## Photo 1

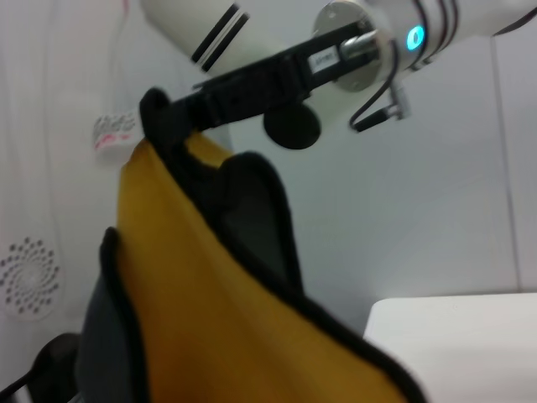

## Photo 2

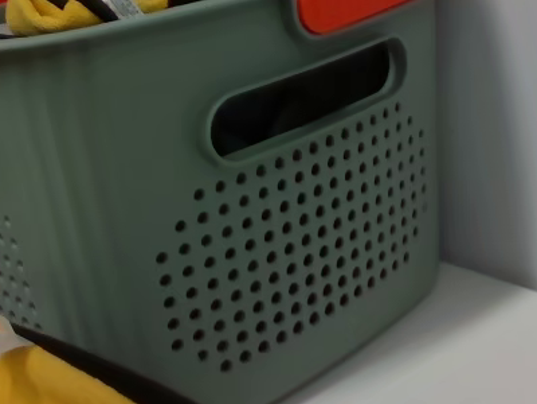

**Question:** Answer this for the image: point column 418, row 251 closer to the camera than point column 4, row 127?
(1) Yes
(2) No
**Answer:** 2

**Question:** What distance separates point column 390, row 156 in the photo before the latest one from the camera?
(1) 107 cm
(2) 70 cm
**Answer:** 2

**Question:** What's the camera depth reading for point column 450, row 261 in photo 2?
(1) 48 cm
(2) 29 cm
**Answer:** 1

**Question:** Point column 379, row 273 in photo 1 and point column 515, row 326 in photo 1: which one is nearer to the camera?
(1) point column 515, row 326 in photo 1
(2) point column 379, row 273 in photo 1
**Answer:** 1

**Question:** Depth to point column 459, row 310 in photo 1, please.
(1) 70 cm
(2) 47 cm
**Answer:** 1

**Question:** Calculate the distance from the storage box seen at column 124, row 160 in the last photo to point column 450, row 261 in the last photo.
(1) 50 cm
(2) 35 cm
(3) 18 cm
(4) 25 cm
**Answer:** 4

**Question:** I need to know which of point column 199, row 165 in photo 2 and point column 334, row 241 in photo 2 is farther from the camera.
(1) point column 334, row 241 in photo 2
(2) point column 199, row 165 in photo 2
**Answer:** 1

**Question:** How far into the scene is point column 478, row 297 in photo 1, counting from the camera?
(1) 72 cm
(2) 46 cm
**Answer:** 1

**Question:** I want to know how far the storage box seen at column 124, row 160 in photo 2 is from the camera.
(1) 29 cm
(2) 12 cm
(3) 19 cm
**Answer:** 1

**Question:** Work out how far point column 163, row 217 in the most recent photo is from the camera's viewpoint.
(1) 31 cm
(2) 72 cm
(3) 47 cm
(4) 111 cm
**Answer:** 1

